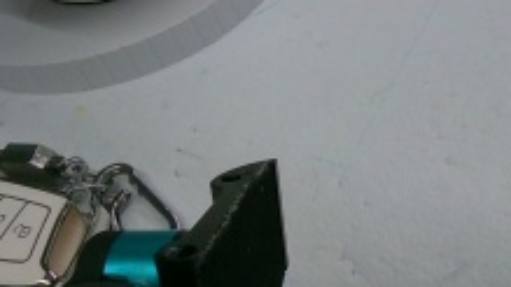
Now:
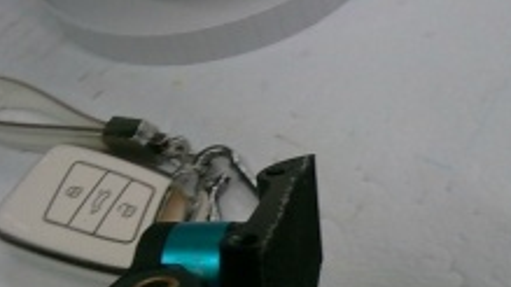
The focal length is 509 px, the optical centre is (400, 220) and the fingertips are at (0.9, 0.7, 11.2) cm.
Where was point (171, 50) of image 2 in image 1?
[71, 77]
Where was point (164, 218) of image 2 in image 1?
[60, 235]
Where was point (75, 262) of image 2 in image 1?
out of view
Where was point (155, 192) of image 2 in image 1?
[50, 212]
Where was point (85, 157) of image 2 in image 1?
out of view
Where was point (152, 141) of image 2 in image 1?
[49, 164]
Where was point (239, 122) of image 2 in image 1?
[141, 140]
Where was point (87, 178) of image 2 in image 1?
out of view
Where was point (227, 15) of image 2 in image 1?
[124, 39]
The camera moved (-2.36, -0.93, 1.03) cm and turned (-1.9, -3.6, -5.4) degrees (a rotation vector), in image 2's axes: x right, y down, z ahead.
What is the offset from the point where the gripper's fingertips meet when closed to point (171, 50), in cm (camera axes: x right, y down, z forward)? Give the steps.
In image 1: (71, 77)
Lens distortion: small
Without the rotation = (71, 77) rotated by (1.9, 3.6, 5.4) degrees = (126, 36)
Shift in x = 126 - 171 = -45 px
Pixels from centre = 126 - 400 = -274 px
Depth = (focal length × move right - pixels from centre × move ahead) / shift = (509 × (-2.36) - (-274) × 1.03) / (-45) = (-1201.24 - (-282.22)) / (-45) = -919.02 / (-45) = 20.4 cm
Right of the camera = (x - centre x) × depth / focal length = (171 - 400) × 20.4 / 509 = -9.2 cm
Down from the camera = (y - centre y) × depth / focal length = (50 - 220) × 20.4 / 509 = -6.8 cm
From the fingertips = (right, down, depth) - fingertips = (-9.2, -6.8, 20.4) - (0.9, 0.7, 11.2) = (-10.1, -7.5, 9.2) cm
Between the fingers? no
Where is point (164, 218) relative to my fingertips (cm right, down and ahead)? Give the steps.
In image 1: (60, 235)
Lens distortion: small
Without the rotation = (60, 235) rotated by (1.9, 3.6, 5.4) degrees = (105, 189)
Shift in x = 105 - 164 = -59 px
Pixels from centre = 105 - 400 = -295 px
Depth = (focal length × move right - pixels from centre × move ahead) / shift = (509 × (-2.36) - (-295) × 1.03) / (-59) = (-1201.24 - (-303.85)) / (-59) = -897.39 / (-59) = 15.2 cm
Right of the camera = (x - centre x) × depth / focal length = (164 - 400) × 15.2 / 509 = -7.0 cm
Down from the camera = (y - centre y) × depth / focal length = (218 - 220) × 15.2 / 509 = -0.1 cm
From the fingertips = (right, down, depth) - fingertips = (-7.0, -0.1, 15.2) - (0.9, 0.7, 11.2) = (-7.9, -0.8, 4.0) cm
Between the fingers? no
